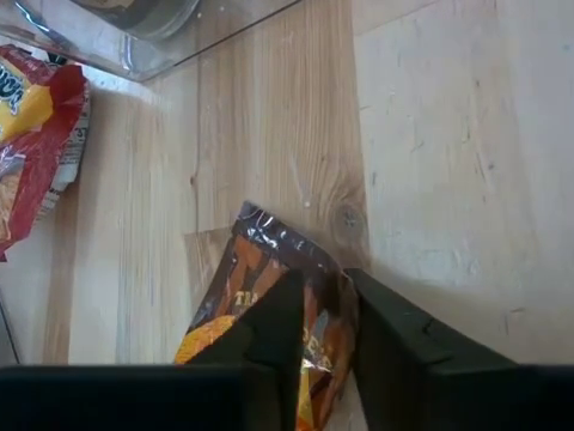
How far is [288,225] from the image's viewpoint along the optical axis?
0.14m

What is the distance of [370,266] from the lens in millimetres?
120

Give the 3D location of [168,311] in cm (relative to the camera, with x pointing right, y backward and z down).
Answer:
(-5.2, -16.8, 4.2)

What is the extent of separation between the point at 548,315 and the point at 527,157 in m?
0.04

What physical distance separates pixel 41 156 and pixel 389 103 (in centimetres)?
18.1

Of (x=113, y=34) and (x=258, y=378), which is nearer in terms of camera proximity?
(x=258, y=378)

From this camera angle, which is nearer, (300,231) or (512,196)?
(512,196)

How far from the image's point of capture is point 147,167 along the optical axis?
0.19m

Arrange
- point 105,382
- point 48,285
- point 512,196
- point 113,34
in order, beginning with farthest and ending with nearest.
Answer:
point 48,285, point 113,34, point 512,196, point 105,382

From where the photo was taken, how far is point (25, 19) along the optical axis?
16.4cm

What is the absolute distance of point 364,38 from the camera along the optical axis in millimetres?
134

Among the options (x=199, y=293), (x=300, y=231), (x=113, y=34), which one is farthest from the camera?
(x=113, y=34)

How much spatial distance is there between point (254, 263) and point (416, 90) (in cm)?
7.6

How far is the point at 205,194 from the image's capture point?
166mm

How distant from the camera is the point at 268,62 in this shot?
0.16 metres

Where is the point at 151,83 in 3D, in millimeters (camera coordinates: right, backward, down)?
(-71, -202, -69)

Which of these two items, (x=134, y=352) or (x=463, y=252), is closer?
(x=463, y=252)

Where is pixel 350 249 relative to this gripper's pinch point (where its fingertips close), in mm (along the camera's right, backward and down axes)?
(9, -15, -9)

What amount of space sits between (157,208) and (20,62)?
0.414 feet

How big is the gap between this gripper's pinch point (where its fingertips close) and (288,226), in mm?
30

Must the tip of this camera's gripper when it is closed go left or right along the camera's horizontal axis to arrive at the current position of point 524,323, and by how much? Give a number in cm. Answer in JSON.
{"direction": "right", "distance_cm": 4.8}

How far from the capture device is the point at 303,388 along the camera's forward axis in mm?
98

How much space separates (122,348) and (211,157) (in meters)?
0.10

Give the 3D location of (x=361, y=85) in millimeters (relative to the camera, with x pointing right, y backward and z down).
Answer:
(25, -131, -44)

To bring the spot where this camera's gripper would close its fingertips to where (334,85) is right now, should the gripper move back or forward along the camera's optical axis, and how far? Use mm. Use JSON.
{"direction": "forward", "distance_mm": 29}

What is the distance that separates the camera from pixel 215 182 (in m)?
0.16

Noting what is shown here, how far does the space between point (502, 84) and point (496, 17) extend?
21mm
